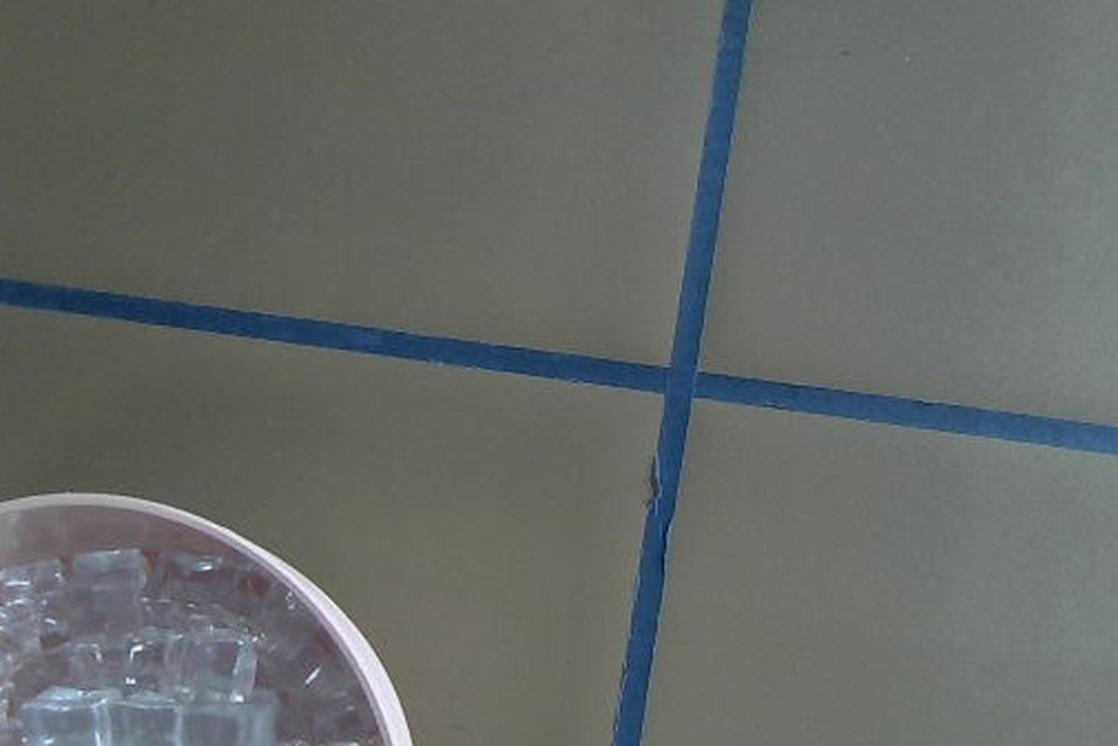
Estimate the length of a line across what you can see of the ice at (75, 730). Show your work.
Actual size ≈ 2.7 cm
Endpoints: (25, 730), (107, 730)
Size in the image = 107 − 25 = 82 px
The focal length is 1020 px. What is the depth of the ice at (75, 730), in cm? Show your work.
Depth = focal length × actual size ÷ size in the image = 1020 × 2.7 ÷ 82 = 33.6 cm
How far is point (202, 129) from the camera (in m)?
0.405
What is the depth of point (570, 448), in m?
0.387
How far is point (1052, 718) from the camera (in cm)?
36.9
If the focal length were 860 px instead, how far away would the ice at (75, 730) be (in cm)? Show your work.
Depth = focal length × actual size ÷ size in the image = 860 × 2.7 ÷ 82 = 28.3 cm
